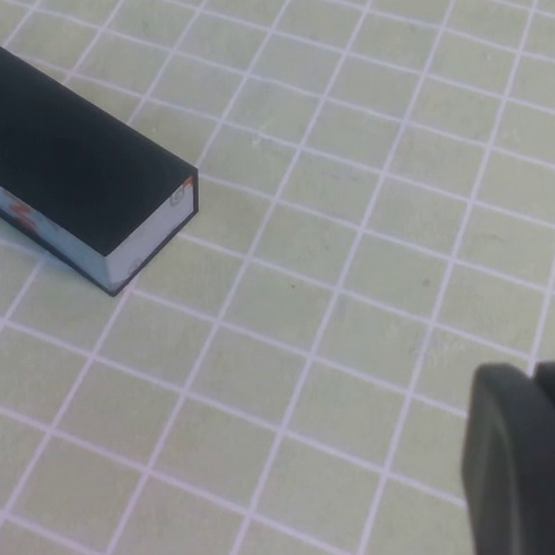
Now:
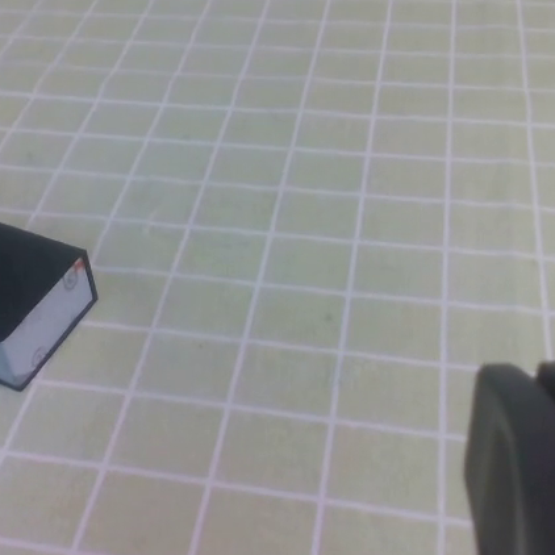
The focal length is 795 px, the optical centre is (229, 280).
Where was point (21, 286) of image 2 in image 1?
[130, 196]
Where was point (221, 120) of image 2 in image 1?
[354, 22]
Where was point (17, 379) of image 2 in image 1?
[113, 285]
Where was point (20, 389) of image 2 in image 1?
[113, 295]
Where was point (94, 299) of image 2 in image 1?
[194, 211]
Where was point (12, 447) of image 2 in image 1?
[100, 353]
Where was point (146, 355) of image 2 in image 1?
[239, 284]
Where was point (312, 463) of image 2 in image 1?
[383, 434]
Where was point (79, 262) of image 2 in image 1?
[189, 180]
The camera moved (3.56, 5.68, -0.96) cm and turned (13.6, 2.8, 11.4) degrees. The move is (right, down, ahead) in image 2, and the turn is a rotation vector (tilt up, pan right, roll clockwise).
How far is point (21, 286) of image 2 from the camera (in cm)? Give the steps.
In image 1: (130, 196)
Lens distortion: small
With the camera's turn undone = (130, 196) rotated by (-13.6, -2.8, -11.4) degrees = (94, 410)
Parallax in y = 410 - 286 = 124 px
Pixels from centre = 410 - 280 = 130 px
Depth = (focal length * move down - pixels from centre * move ahead) / parallax = (795 * 5.68 - 130 * (-0.96)) / 124 = (4515.6 - (-124.8)) / 124 = 4640.4 / 124 = 37.4 cm
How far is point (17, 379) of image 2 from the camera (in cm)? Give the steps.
In image 1: (113, 285)
Lens distortion: small
With the camera's turn undone = (113, 285) rotated by (-13.6, -2.8, -11.4) degrees = (91, 506)
Parallax in y = 506 - 379 = 127 px
Pixels from centre = 506 - 280 = 226 px
Depth = (focal length * move down - pixels from centre * move ahead) / parallax = (795 * 5.68 - 226 * (-0.96)) / 127 = (4515.6 - (-216.96)) / 127 = 4732.56 / 127 = 37.3 cm
